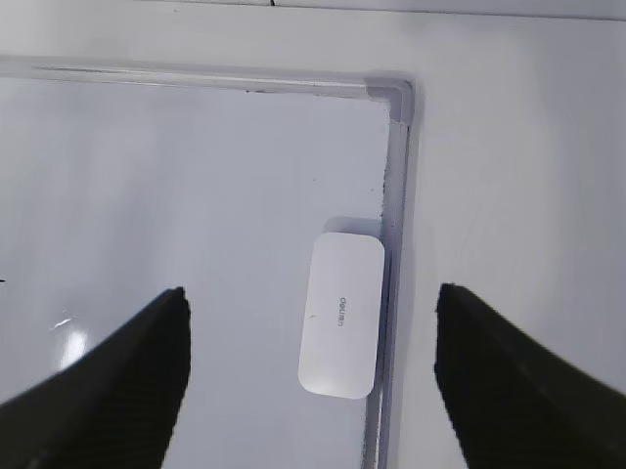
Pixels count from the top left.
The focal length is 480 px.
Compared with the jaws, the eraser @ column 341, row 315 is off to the right.
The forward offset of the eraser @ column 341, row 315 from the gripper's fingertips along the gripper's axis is 22.3 cm.
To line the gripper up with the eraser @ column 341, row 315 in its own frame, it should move 2.9 cm to the right and 16.2 cm down.
